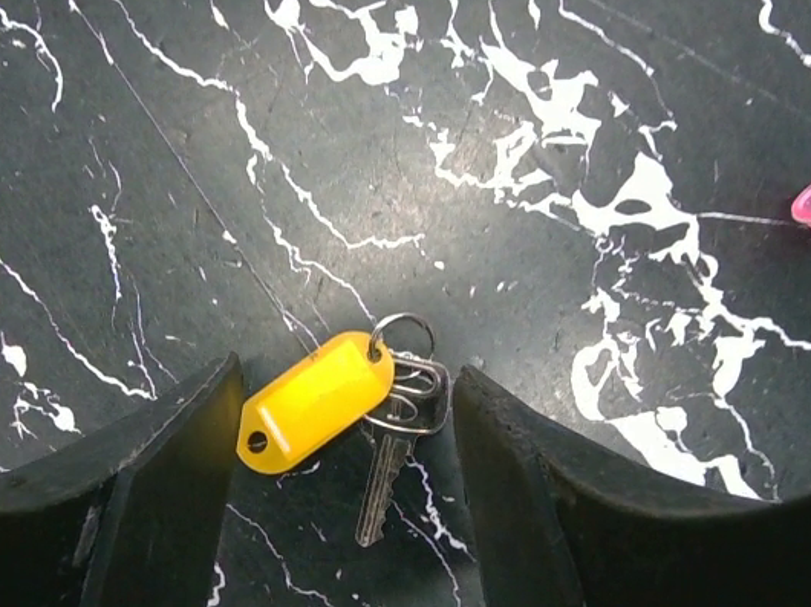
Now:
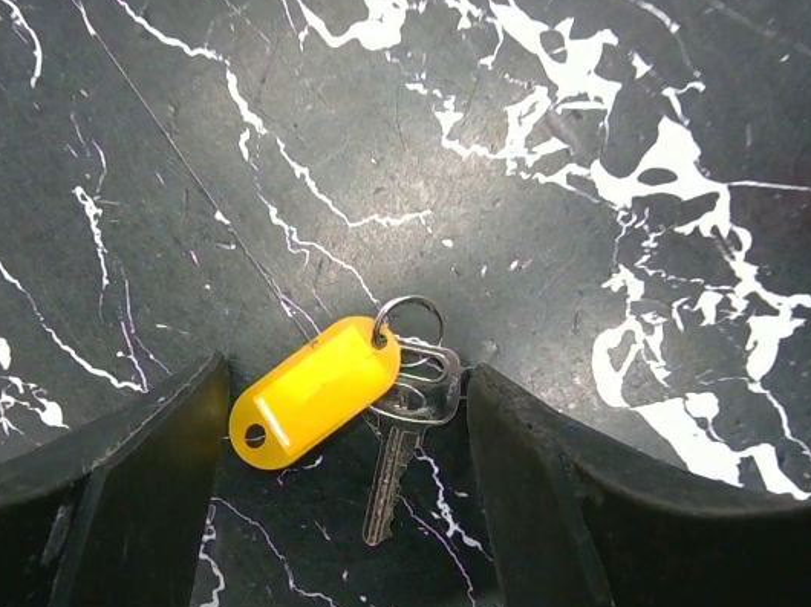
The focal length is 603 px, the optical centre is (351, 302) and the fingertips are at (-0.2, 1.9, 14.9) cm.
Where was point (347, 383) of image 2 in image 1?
[344, 394]
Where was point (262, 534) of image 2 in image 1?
[261, 534]
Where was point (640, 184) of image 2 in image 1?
[617, 213]
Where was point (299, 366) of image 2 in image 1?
[299, 377]
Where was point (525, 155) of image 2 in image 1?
[512, 185]
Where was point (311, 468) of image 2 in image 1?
[308, 473]
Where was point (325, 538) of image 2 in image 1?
[320, 539]
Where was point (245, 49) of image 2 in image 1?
[254, 81]
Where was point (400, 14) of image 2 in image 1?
[398, 52]
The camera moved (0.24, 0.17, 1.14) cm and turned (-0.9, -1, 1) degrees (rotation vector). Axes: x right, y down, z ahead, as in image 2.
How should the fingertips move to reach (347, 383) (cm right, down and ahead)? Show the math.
In image 1: (344, 394)
Lens distortion: small
Corrected for the turn = (344, 394) rotated by (0.9, 1, -1) degrees = (356, 384)
Shift in x = 356 - 347 = 9 px, too small to triangulate
Depth ~ 14.7 cm
Right of the camera = (x - centre x) * depth / focal length = (347 - 351) * 14.7 / 603 = -0.1 cm
Down from the camera = (y - centre y) * depth / focal length = (383 - 302) * 14.7 / 603 = 2.0 cm
Offset = (right, down, depth) - fingertips = (-0.1, 2.0, 14.7) - (-0.2, 1.9, 14.9) = (0.1, 0.1, -0.2) cm
Is that point where the fingertips would close? yes
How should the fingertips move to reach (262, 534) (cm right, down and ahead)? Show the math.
In image 1: (261, 534)
Lens distortion: small
Corrected for the turn = (261, 534) rotated by (0.9, 1, -1) degrees = (276, 524)
Shift in x = 276 - 262 = 14 px
Pixels from centre = 276 - 351 = -75 px
Depth = (focal length * move right - pixels from centre * move ahead) / shift = (603 * 0.24 - (-75) * 1.14) / 14 = (144.72 - (-85.5)) / 14 = 230.22 / 14 = 16.4 cm
Right of the camera = (x - centre x) * depth / focal length = (262 - 351) * 16.4 / 603 = -2.4 cm
Down from the camera = (y - centre y) * depth / focal length = (534 - 302) * 16.4 / 603 = 6.3 cm
Offset = (right, down, depth) - fingertips = (-2.4, 6.3, 16.4) - (-0.2, 1.9, 14.9) = (-2.2, 4.4, 1.5) cm
Is that point where the fingertips would close? no
